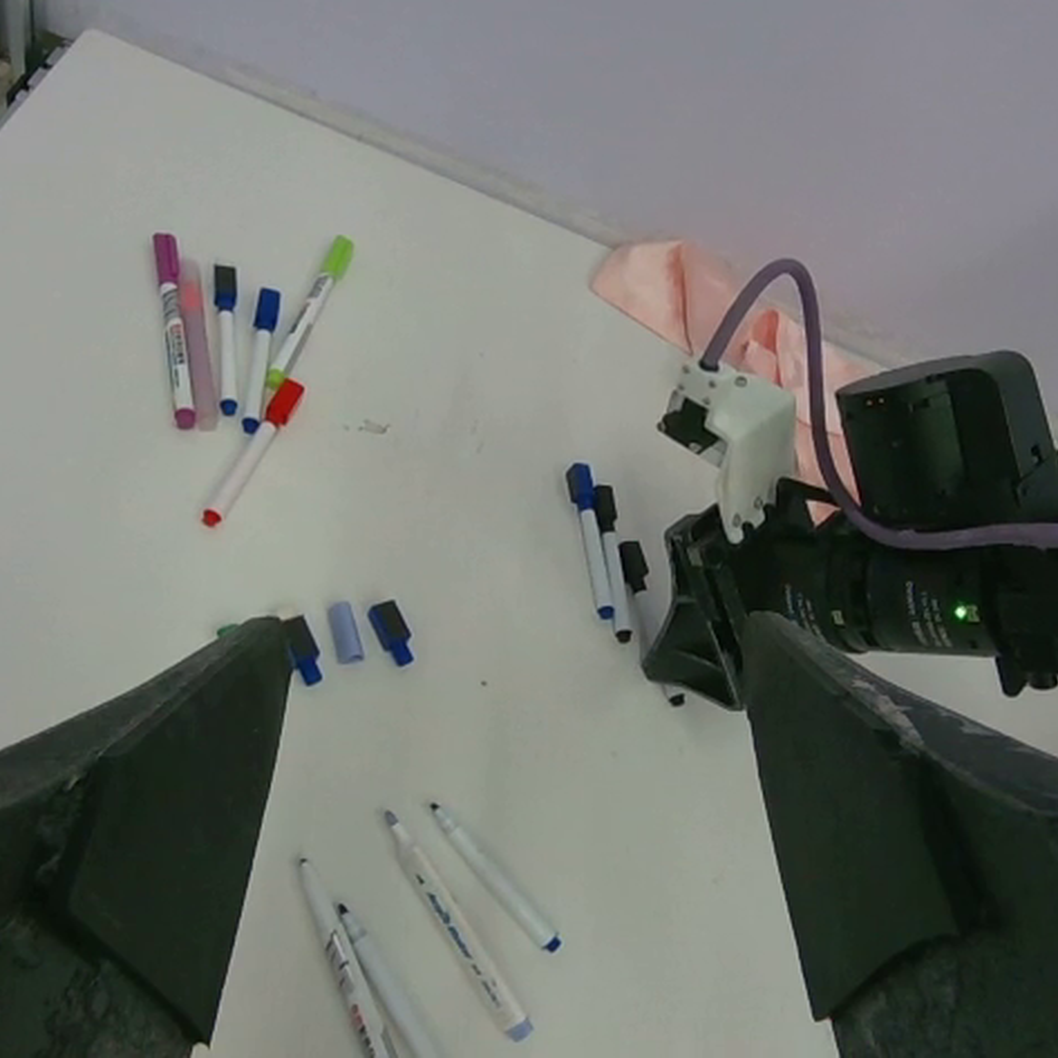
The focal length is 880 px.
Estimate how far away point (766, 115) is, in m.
0.620
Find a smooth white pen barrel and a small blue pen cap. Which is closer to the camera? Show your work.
Smooth white pen barrel: pixel (484, 866), depth ~ 40.4 cm
Small blue pen cap: pixel (580, 475), depth ~ 55.0 cm
Comparison: 40.4 < 55.0
Closer to the camera: smooth white pen barrel
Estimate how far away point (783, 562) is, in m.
0.395
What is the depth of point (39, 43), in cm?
61.4
